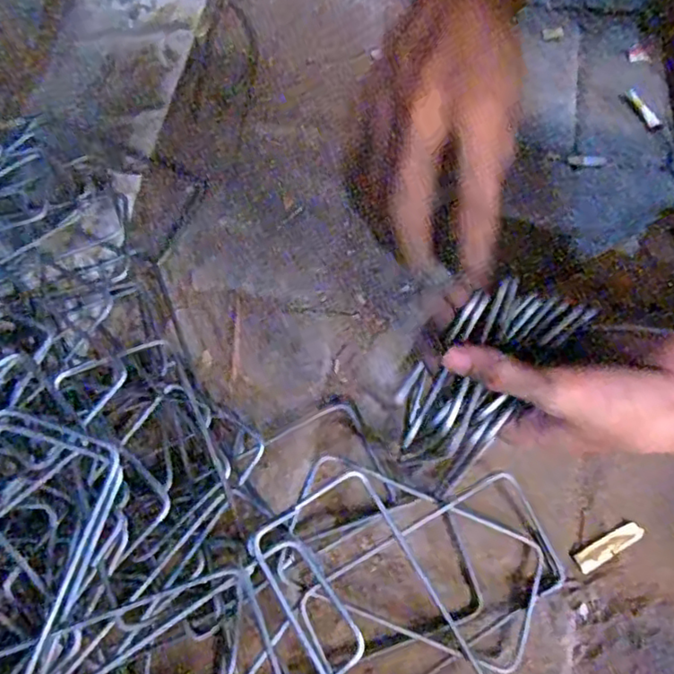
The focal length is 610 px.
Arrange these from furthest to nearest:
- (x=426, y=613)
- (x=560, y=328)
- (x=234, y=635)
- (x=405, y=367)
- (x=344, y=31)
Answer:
(x=344, y=31) > (x=405, y=367) > (x=426, y=613) > (x=234, y=635) > (x=560, y=328)

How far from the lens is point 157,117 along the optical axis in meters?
0.664

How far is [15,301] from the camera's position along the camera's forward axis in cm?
56.0

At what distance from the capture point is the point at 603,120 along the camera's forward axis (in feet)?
2.127

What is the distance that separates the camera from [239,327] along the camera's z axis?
57.7 cm

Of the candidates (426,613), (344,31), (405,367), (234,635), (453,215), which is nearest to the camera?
(453,215)

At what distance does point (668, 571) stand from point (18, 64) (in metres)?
0.798

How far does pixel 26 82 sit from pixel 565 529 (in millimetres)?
697

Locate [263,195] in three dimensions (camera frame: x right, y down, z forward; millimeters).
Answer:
(-74, -142, 617)

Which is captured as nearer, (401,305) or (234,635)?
(234,635)

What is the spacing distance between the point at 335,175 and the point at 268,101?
12.8 cm

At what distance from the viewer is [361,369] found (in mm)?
546

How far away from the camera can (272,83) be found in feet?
2.222

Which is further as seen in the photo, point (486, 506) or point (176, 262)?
point (176, 262)

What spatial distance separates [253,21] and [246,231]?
284mm

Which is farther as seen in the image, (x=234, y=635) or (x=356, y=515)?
(x=356, y=515)

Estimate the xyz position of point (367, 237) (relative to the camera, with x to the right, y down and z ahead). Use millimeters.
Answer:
(29, -96, 593)

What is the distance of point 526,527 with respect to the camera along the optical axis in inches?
19.86

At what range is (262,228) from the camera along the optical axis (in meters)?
0.606

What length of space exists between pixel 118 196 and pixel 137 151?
0.059 metres

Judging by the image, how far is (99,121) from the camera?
646 millimetres

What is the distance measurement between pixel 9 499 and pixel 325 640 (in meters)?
0.257

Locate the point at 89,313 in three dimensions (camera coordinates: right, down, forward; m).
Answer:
(-0.230, -0.022, 0.570)
